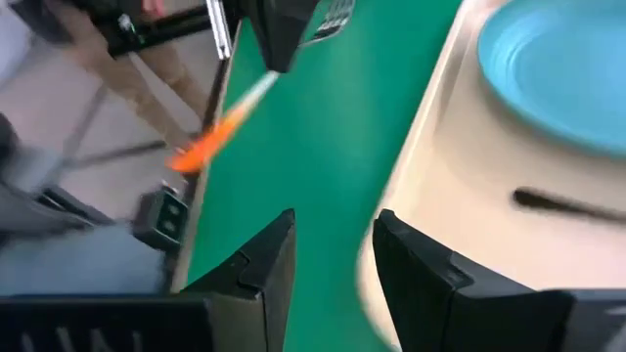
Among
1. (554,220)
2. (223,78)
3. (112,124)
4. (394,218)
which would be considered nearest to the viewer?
(394,218)

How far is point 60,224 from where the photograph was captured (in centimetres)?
59.6

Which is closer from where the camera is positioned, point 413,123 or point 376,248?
point 376,248

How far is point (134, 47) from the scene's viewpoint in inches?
24.05

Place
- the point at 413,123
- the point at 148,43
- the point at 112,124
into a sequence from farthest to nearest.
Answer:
the point at 112,124
the point at 148,43
the point at 413,123

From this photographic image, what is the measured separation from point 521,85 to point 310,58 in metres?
0.26

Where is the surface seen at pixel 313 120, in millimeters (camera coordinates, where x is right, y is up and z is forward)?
(2, 61, 369)

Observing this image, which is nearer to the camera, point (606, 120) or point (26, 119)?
point (606, 120)

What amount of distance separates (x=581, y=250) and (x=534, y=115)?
106 millimetres

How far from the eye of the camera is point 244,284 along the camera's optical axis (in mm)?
60

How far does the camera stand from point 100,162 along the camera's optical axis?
1.68 metres

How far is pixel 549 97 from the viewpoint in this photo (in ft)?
0.92

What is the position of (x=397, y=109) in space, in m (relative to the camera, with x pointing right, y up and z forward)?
(0.093, 0.070, 0.343)

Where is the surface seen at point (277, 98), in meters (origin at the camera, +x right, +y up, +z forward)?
(-0.044, 0.097, 0.411)

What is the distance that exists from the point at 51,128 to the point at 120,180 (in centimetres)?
96.4

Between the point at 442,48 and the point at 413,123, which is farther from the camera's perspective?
the point at 442,48

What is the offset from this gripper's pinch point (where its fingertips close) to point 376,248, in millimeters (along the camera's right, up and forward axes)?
(9, -5, -12)

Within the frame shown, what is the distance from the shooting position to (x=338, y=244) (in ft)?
0.90

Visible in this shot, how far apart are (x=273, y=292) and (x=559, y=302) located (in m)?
0.05

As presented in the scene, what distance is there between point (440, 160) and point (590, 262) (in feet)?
0.42

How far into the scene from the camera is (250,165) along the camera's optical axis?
1.172 feet

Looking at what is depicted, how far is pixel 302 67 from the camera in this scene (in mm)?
431

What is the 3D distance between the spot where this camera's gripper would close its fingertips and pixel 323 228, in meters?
0.18

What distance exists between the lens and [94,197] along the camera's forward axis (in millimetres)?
1534

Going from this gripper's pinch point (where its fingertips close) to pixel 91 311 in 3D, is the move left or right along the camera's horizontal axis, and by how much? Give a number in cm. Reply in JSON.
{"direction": "left", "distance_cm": 3.4}

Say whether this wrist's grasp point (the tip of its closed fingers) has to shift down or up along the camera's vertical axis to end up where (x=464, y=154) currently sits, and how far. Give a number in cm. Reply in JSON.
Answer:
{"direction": "up", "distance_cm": 3.5}

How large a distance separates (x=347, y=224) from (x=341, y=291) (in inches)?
2.31
